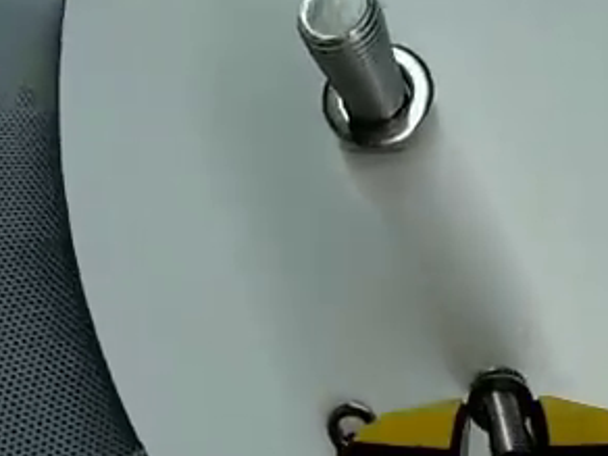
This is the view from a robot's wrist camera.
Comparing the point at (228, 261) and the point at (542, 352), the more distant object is the point at (228, 261).
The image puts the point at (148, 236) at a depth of 184mm.
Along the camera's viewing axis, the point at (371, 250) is 149mm out.
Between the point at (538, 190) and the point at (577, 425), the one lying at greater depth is the point at (538, 190).
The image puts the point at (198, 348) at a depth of 170mm.
